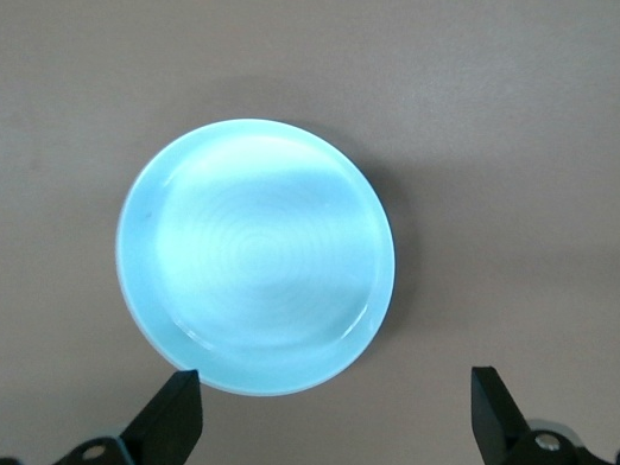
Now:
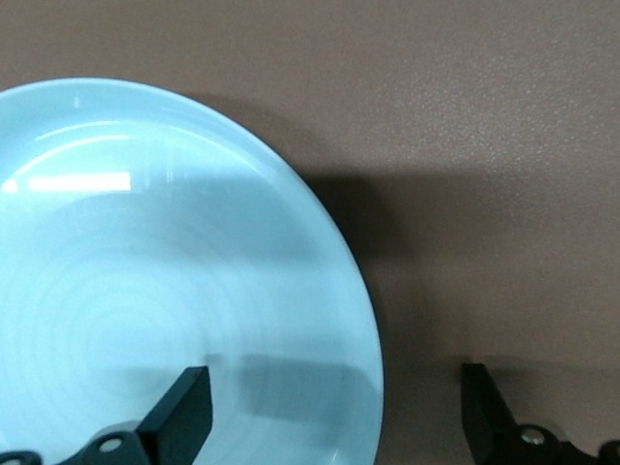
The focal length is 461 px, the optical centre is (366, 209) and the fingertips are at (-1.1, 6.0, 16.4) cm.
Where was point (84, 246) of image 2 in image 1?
[235, 202]
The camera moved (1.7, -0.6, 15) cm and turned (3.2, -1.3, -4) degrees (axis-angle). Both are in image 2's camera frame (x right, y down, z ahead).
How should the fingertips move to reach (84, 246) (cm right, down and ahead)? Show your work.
In image 1: (235, 202)
Lens distortion: small
With the camera's turn undone = (235, 202) rotated by (-3.2, 1.3, 4) degrees = (246, 219)
Disparity in x = 246 - 84 = 162 px
Pixels from centre = 246 - 366 = -120 px
Depth = (focal length * move right - pixels from centre * move ahead) / disparity = (461 * 1.7 - (-120) * 15) / 162 = (783.7 - (-1800)) / 162 = 2583.7 / 162 = 15.9 cm
Right of the camera = (x - centre x) * depth / focal length = (84 - 366) * 15.9 / 461 = -9.7 cm
Down from the camera = (y - centre y) * depth / focal length = (246 - 209) * 15.9 / 461 = 1.3 cm
From the fingertips = (right, down, depth) - fingertips = (-9.7, 1.3, 15.9) - (-1.1, 6.0, 16.4) = (-8.6, -4.7, -0.5) cm
Would closing now pinch that exact spot? no
